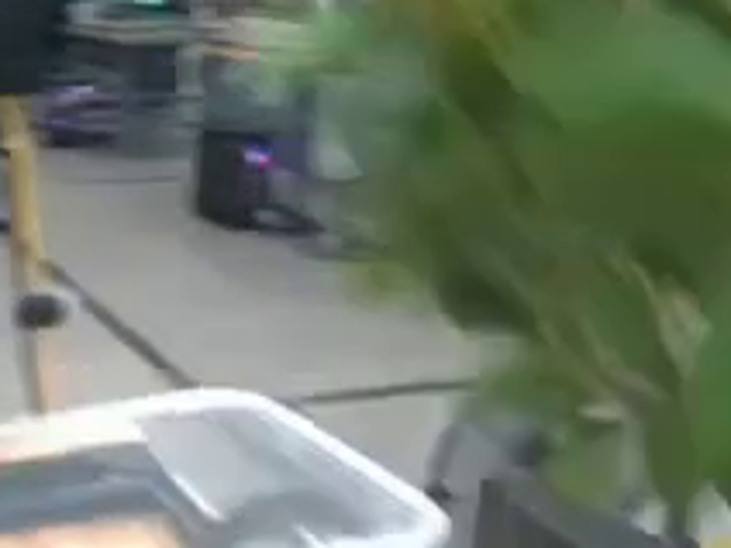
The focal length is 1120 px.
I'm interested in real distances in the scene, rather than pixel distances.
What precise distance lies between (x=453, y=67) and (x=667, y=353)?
0.068 m

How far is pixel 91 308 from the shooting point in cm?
398.4

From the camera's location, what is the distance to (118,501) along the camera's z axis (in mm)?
610

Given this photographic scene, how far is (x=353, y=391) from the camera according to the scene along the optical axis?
3.409 meters

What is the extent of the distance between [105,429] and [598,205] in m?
0.419

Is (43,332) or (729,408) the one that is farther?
(43,332)

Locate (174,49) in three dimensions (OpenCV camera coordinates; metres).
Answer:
(-1.027, -1.197, 5.952)

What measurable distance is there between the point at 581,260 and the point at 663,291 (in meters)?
0.016

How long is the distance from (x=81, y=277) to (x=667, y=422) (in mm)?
4223

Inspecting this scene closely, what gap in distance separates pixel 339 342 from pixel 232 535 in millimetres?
3166

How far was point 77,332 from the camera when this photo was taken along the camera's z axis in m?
3.714

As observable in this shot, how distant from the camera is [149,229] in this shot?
202.24 inches

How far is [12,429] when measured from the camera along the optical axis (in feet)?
1.822

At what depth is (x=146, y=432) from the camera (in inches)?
23.68

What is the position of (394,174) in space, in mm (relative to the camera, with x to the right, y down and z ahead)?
(5, -20, 236)

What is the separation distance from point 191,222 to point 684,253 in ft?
16.798

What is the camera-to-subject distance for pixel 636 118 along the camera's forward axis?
0.214m

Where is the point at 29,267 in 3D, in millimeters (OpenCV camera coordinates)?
(-416, -11, 1342)

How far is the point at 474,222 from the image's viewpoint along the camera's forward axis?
0.242 meters
